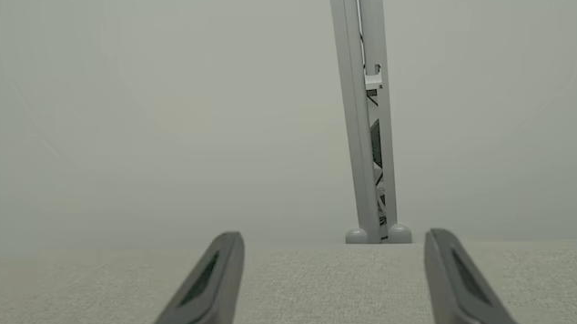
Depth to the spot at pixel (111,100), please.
Approximately 76.9 cm.
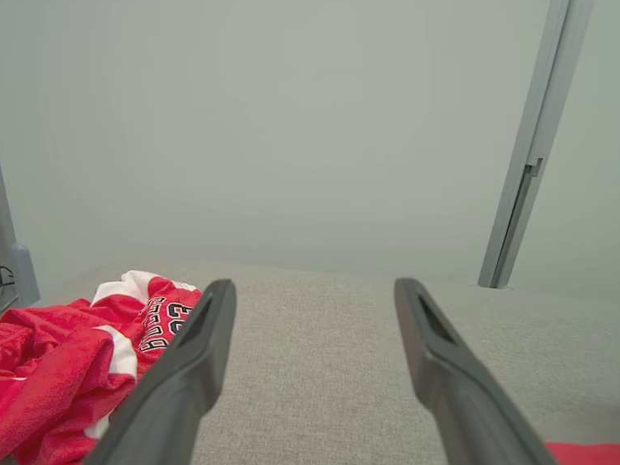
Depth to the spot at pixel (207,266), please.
Approximately 53.7 cm.
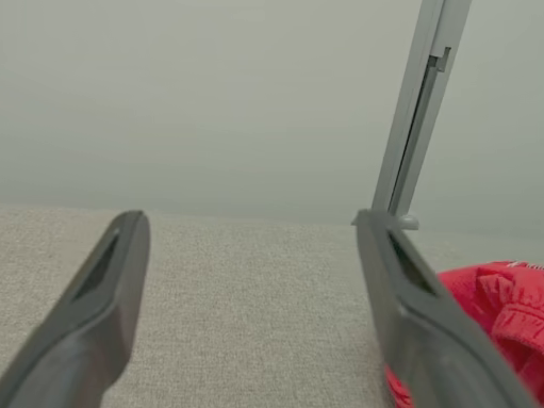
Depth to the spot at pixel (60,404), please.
Approximately 6.8 cm.
